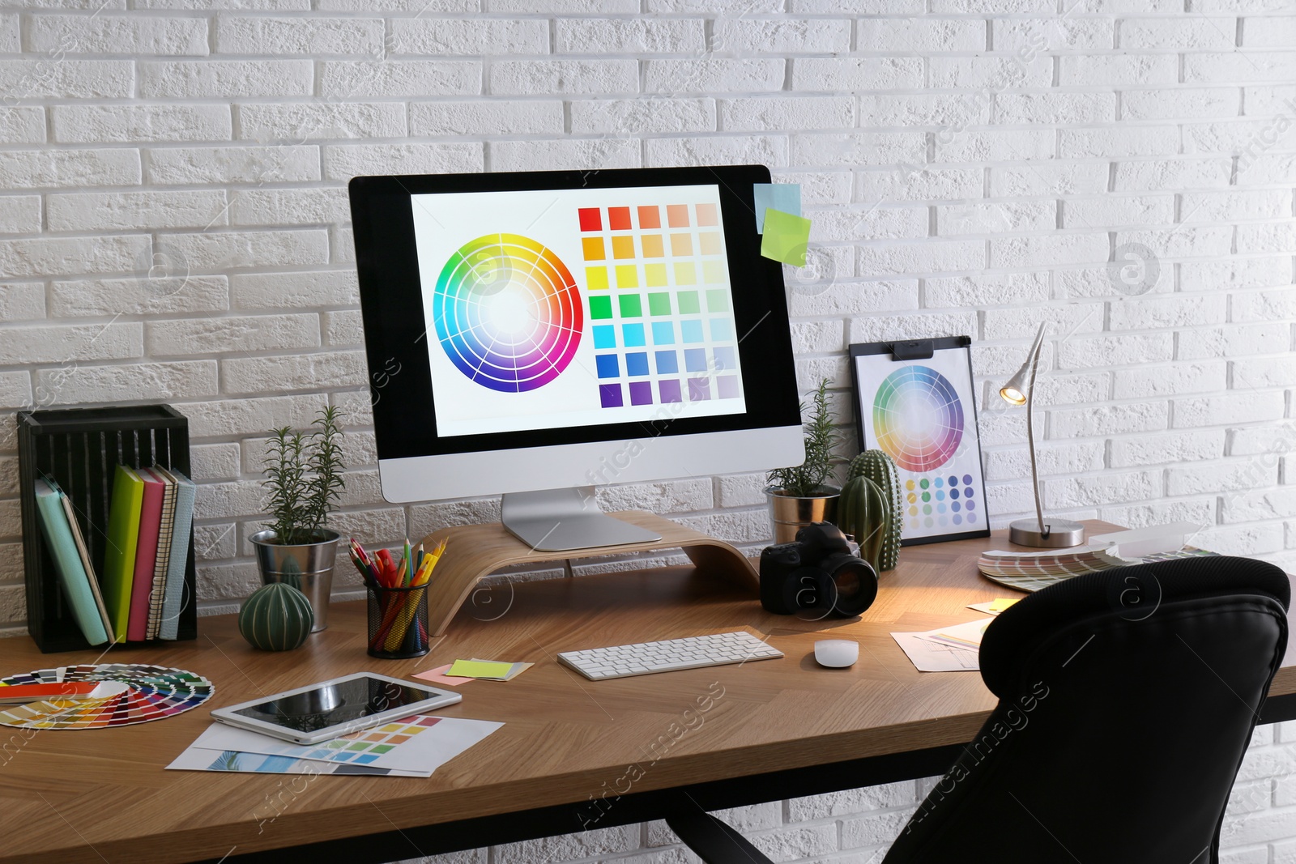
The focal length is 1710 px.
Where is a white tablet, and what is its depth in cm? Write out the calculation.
Position in the image: (336, 706)
Edges: (217, 719), (458, 693)
Size in pixels = sqrt((458 - 217)^2 + (719 - 693)^2) = 242 px
Actual size ≈ 26.5 cm
Distance from the camera = focal length * actual size / size in pixels = 1710 * 26.5 / 242 = 187.3 cm
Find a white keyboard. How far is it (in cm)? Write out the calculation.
Position in the image: (667, 654)
Edges: (559, 660), (782, 652)
Size in pixels = sqrt((782 - 559)^2 + (660 - 652)^2) = 223 px
Actual size ≈ 26.7 cm
Distance from the camera = focal length * actual size / size in pixels = 1710 * 26.7 / 223 = 204.7 cm
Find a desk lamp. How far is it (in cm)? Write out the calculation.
Position in the image: (1038, 525)
Edges: (1041, 323), (1046, 546)
Size in pixels = sqrt((1046 - 1041)^2 + (546 - 323)^2) = 223 px
Actual size ≈ 33.2 cm
Distance from the camera = focal length * actual size / size in pixels = 1710 * 33.2 / 223 = 254.6 cm
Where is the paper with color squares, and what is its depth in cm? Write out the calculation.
Position in the image: (343, 751)
Edges: (170, 764), (502, 725)
Size in pixels = sqrt((502 - 170)^2 + (764 - 725)^2) = 334 px
Actual size ≈ 34.9 cm
Distance from the camera = focal length * actual size / size in pixels = 1710 * 34.9 / 334 = 178.7 cm
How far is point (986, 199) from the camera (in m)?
2.70
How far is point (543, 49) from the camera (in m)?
2.42
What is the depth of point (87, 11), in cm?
220.3
